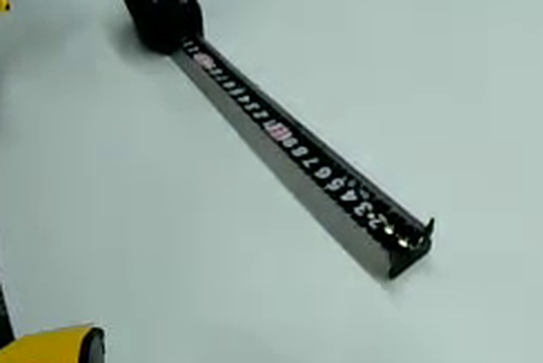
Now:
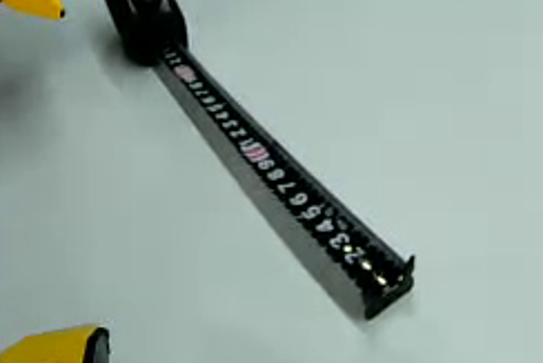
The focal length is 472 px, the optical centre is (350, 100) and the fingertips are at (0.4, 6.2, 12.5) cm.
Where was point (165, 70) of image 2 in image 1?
[184, 57]
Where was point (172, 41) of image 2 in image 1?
[189, 30]
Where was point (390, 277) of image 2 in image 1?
[411, 239]
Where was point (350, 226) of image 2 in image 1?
[372, 195]
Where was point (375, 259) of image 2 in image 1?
[396, 225]
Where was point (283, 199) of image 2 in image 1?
[308, 173]
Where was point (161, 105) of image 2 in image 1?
[181, 91]
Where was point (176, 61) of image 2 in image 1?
[194, 49]
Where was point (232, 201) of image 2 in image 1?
[256, 179]
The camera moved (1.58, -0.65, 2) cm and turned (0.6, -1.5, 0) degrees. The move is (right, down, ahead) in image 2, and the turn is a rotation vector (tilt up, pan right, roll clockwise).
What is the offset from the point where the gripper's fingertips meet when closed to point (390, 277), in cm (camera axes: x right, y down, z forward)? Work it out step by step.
Match in image 1: (411, 239)
Lens distortion: small
Corrected for the turn = (411, 239) rotated by (-0.6, 1.5, 0) degrees = (424, 245)
Parallax in x = 424 − 390 = 34 px
Pixels from centre = 424 − 350 = 74 px
Depth = (focal length × move right − pixels from centre × move ahead) / parallax = (472 × 1.58 − 74 × 2) / 34 = (745.76 − 148) / 34 = 597.76 / 34 = 17.6 cm
Right of the camera ≈ 1.6 cm
Down from the camera ≈ 6.9 cm
Offset = (right, down, depth) − fingertips = (1.6, 6.9, 17.6) − (0.4, 6.2, 12.5) = (1.2, 0.7, 5.1) cm
Is that point where the fingertips would close? no
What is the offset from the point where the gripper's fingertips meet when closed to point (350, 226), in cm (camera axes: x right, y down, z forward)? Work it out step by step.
Match in image 1: (372, 195)
Lens distortion: small
Corrected for the turn = (372, 195) rotated by (-0.6, 1.5, 0) degrees = (384, 200)
Parallax in x = 384 − 350 = 34 px
Pixels from centre = 384 − 350 = 34 px
Depth = (focal length × move right − pixels from centre × move ahead) / parallax = (472 × 1.58 − 34 × 2) / 34 = (745.76 − 68) / 34 = 677.76 / 34 = 19.9 cm
Right of the camera = (x − centre x) × depth / focal length = (350 − 350) × 19.9 / 472 = 0.0 cm
Down from the camera = (y − centre y) × depth / focal length = (226 − 100) × 19.9 / 472 = 5.3 cm
Offset = (right, down, depth) − fingertips = (0.0, 5.3, 19.9) − (0.4, 6.2, 12.5) = (-0.4, -0.9, 7.4) cm
Is that point where the fingertips would close? no
